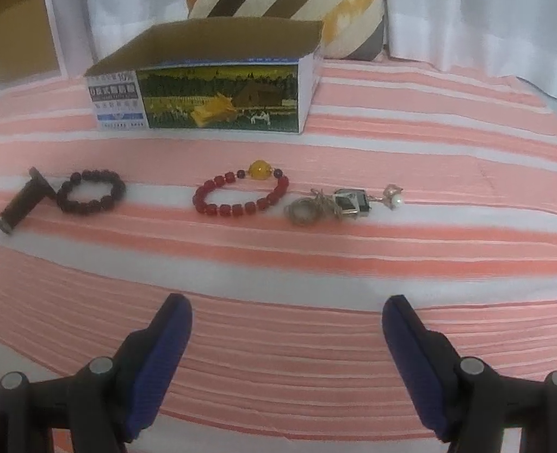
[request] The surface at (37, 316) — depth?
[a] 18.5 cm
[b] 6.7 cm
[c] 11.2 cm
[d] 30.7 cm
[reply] a
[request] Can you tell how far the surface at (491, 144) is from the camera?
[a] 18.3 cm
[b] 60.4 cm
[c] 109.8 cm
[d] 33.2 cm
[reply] d
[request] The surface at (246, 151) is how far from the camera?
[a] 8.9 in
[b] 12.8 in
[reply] b
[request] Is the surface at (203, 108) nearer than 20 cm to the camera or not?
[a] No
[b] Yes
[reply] a
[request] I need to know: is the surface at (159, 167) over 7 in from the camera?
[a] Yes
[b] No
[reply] a
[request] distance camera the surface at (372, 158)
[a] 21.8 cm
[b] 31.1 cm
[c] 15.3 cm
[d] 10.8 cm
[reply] b
